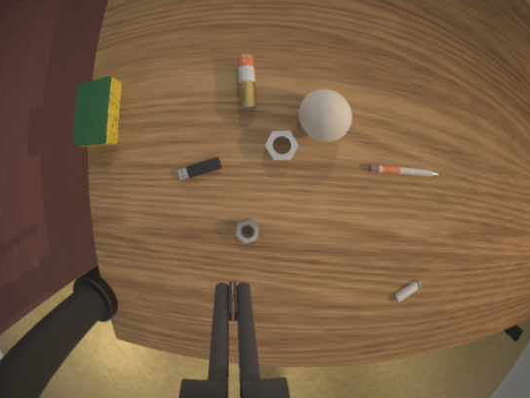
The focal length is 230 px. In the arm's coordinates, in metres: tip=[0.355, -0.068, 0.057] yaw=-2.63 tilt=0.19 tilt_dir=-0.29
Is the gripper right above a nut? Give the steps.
Nut: at (245, 236)
Where the gripper would land: (244, 241)
Gap right in the image ≈ 0.002 m
Gap up in the image ≈ 0.005 m
Image right, in the arm's axes = (cos(yaw), sin(yaw)) = (cos(-2.63), sin(-2.63)) = (-0.872, -0.490)
Image up, in the arm's axes = (-sin(yaw), cos(yaw)) = (0.490, -0.872)
Move = gap right · image right + gap up · image up = 0.002 · (-0.872, -0.490) + 0.005 · (0.490, -0.872) = (0.001, -0.005) m
New position = tip + move = (0.355, -0.068) + (0.001, -0.005) = (0.356, -0.073) m
Distance to move = √(0.001² + (-0.005)²) = 0.005 m
Lined up (within 0.02 m)? 0.005 < 0.02, so yes
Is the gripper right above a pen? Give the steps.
Pen: at (402, 170)
Where the gripper would land: (244, 241)
Gap right in the image ≈ 0.198 m
Gap up in the image ≈ 0.093 m
Image right, in the arm's axes = (cos(yaw), sin(yaw)) = (cos(-2.63), sin(-2.63)) = (-0.872, -0.490)
Image up, in the arm's axes = (-sin(yaw), cos(yaw)) = (0.490, -0.872)
Move = gap right · image right + gap up · image up = 0.198 · (-0.872, -0.490) + 0.093 · (0.490, -0.872) = (-0.127, -0.178) m
New position = tip + move = (0.355, -0.068) + (-0.127, -0.178) = (0.228, -0.246) m
Distance to move = √((-0.127)² + (-0.178)²) = 0.219 m
Lined up (within 0.02 m)? 0.219 ≥ 0.02, so no
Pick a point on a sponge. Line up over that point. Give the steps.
Sponge: at (97, 113)
Where the gripper would land: (244, 241)
Gap right in the image ≈ -0.180 m
Gap up in the image ≈ 0.167 m
Image right, in the arm's axes = (cos(yaw), sin(yaw)) = (cos(-2.63), sin(-2.63)) = (-0.872, -0.490)
Image up, in the arm's axes = (-sin(yaw), cos(yaw)) = (0.490, -0.872)
Move = gap right · image right + gap up · image up = -0.180 · (-0.872, -0.490) + 0.167 · (0.490, -0.872) = (0.239, -0.057) m
New position = tip + move = (0.355, -0.068) + (0.239, -0.057) = (0.594, -0.125) m
Distance to move = √(0.239² + (-0.057)²) = 0.246 m
Lined up to begin with (within 0.02 m)? 0.246 ≥ 0.02, so no
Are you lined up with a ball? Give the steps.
Ball: at (325, 115)
Where the gripper would land: (244, 241)
Gap right in the image ≈ 0.081 m
Gap up in the image ≈ 0.139 m
Image right, in the arm's axes = (cos(yaw), sin(yaw)) = (cos(-2.63), sin(-2.63)) = (-0.872, -0.490)
Image up, in the arm's axes = (-sin(yaw), cos(yaw)) = (0.490, -0.872)
Move = gap right · image right + gap up · image up = 0.081 · (-0.872, -0.490) + 0.139 · (0.490, -0.872) = (-0.003, -0.161) m
New position = tip + move = (0.355, -0.068) + (-0.003, -0.161) = (0.352, -0.229) m
Distance to move = √((-0.003)² + (-0.161)²) = 0.161 m
Lined up (within 0.02 m)? 0.161 ≥ 0.02, so no
